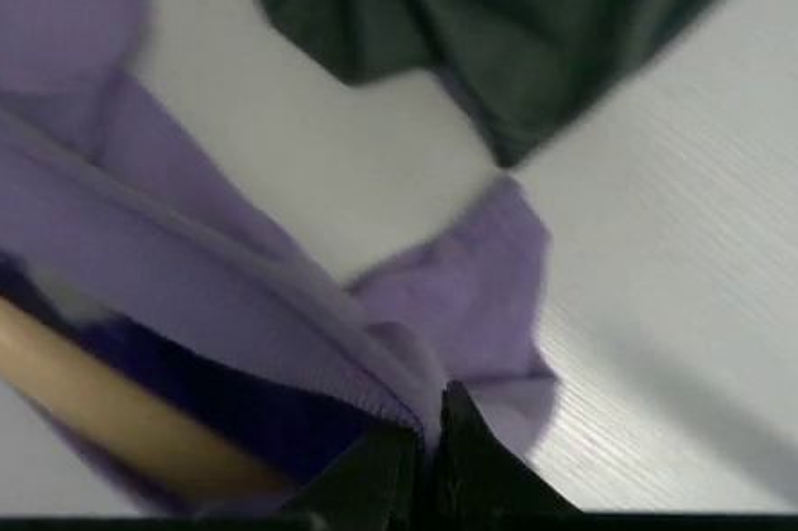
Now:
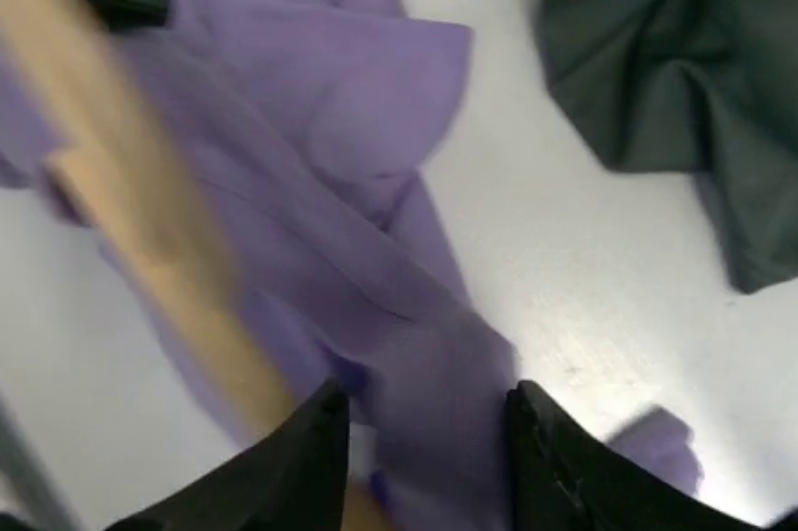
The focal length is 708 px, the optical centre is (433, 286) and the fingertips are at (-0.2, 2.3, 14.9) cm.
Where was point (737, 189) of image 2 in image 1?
[470, 66]
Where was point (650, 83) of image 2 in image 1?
out of view
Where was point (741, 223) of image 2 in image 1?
[484, 99]
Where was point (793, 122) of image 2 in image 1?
out of view
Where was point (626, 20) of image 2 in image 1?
out of view
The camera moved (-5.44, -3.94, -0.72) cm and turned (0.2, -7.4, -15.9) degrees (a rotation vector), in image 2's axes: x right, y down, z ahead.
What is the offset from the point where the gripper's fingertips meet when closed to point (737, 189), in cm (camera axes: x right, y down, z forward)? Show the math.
Match in image 1: (470, 66)
Lens distortion: small
Corrected for the turn = (470, 66) rotated by (-0.2, 7.4, 15.9) degrees = (622, 96)
Shift in x = 622 - 737 = -115 px
Pixels from centre = 622 - 433 = 189 px
Depth = (focal length * move right - pixels from centre * move ahead) / shift = (708 * (-5.44) - 189 * (-0.72)) / (-115) = (-3851.52 - (-136.08)) / (-115) = -3715.44 / (-115) = 32.3 cm
Right of the camera ~ 14.0 cm
Down from the camera ~ -4.5 cm
From the fingertips = (right, down, depth) - fingertips = (14.0, -4.5, 32.3) - (-0.2, 2.3, 14.9) = (14.2, -6.8, 17.4) cm
Is that point where the fingertips would close? no
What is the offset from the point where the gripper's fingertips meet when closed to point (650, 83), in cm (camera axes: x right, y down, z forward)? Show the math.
Match in image 1: out of view, so can't triangulate
Depth by eye ~ 31.8 cm
Right of the camera = (x - centre x) * depth / focal length = (650 - 433) * 31.8 / 708 = 9.7 cm
Down from the camera = (y - centre y) * depth / focal length = (83 - 286) * 31.8 / 708 = -9.1 cm
From the fingertips = (right, down, depth) - fingertips = (9.7, -9.1, 31.8) - (-0.2, 2.3, 14.9) = (9.9, -11.4, 16.9) cm
Is that point where the fingertips would close? no
